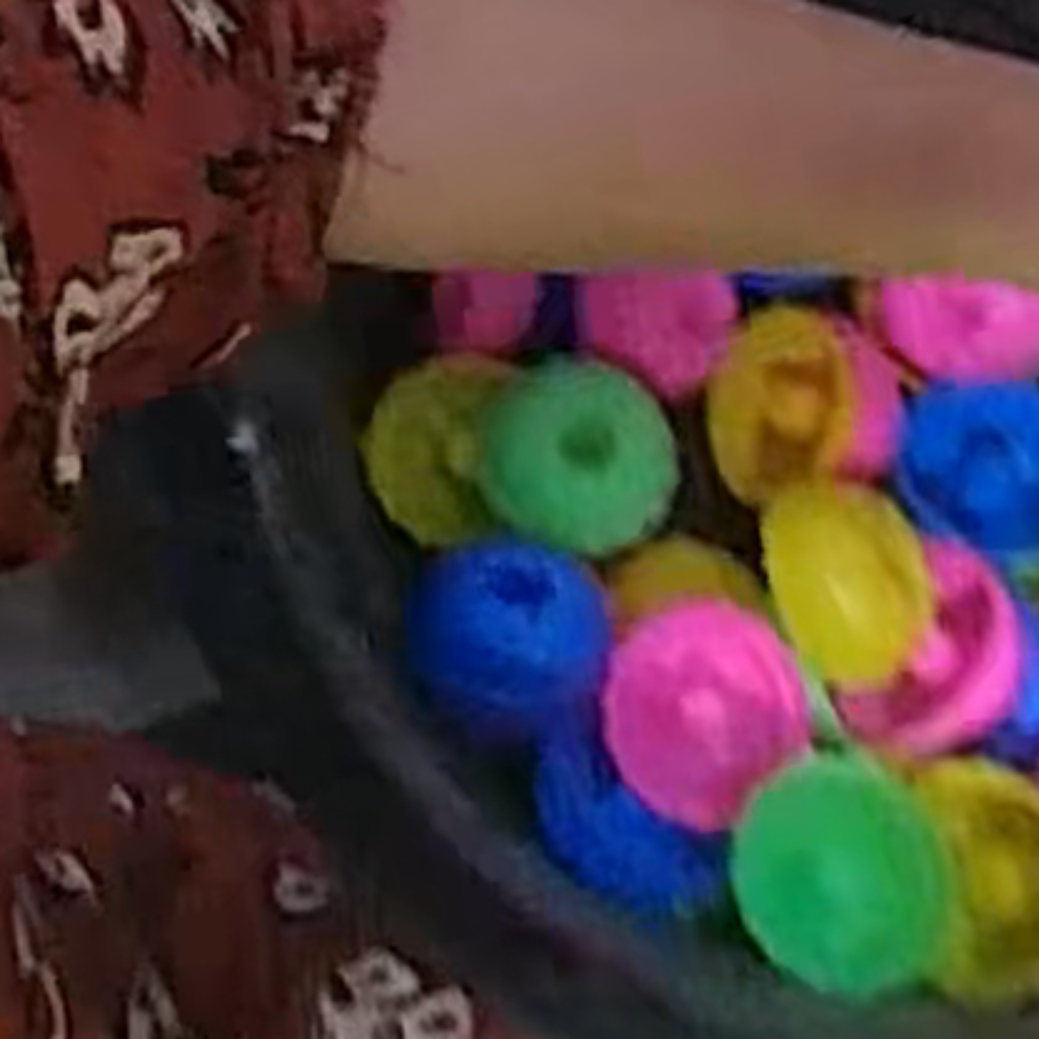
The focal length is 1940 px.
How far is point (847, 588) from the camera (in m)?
0.57
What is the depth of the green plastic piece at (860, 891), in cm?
54.5
